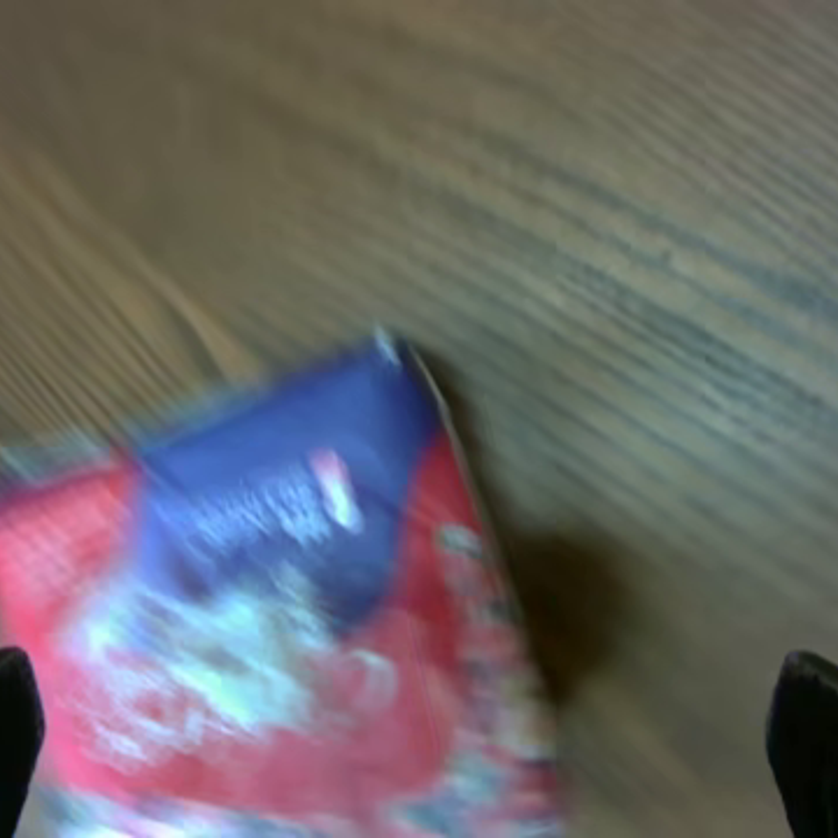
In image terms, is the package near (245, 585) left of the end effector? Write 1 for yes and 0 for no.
1
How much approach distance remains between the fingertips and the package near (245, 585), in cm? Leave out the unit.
7
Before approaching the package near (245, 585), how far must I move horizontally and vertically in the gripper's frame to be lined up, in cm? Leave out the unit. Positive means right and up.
-4, -4
